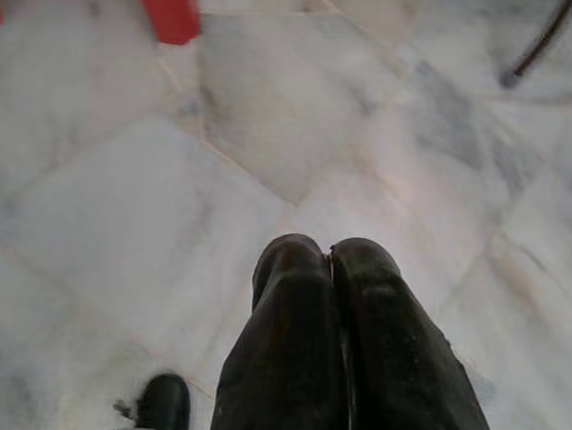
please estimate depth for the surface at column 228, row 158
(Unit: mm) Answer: approximately 674mm
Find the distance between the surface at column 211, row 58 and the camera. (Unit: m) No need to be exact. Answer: approximately 0.69m
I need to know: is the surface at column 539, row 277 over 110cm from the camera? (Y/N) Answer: N
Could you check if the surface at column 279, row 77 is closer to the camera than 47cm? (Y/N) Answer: N
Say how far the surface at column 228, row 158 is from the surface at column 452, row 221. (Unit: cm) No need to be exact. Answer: approximately 36cm
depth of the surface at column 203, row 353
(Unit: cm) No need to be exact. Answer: approximately 62cm
